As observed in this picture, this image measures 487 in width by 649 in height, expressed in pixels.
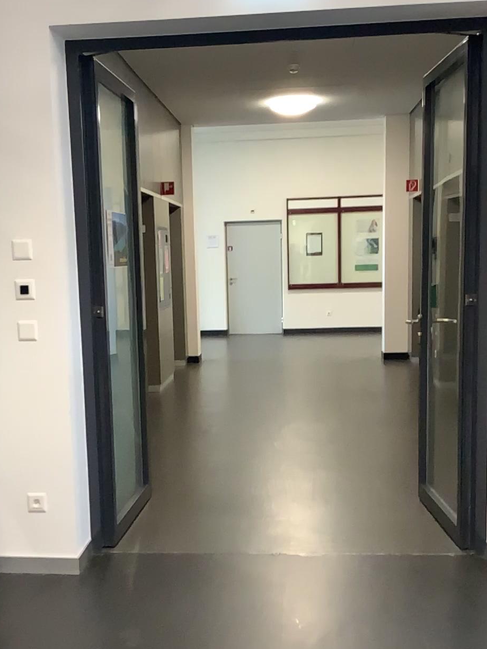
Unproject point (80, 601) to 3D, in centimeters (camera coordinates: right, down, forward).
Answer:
(-69, 118, 354)

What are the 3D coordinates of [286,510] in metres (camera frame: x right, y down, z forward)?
(0.24, 1.04, 4.70)

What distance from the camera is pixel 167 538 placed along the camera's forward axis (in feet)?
14.1

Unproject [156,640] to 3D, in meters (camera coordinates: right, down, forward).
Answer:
(-0.33, 1.21, 3.17)

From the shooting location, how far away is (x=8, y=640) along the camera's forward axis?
317cm

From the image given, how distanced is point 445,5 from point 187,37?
1094 millimetres

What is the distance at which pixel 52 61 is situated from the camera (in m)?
3.68

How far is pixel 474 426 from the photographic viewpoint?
157 inches

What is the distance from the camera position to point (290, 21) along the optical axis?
11.9 feet

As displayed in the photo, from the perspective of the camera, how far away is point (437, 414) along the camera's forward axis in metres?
4.54

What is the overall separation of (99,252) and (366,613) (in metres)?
2.01

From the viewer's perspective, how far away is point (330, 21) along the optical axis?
11.9 feet

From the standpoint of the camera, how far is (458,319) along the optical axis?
13.7 ft

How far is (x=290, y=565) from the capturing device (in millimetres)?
3913
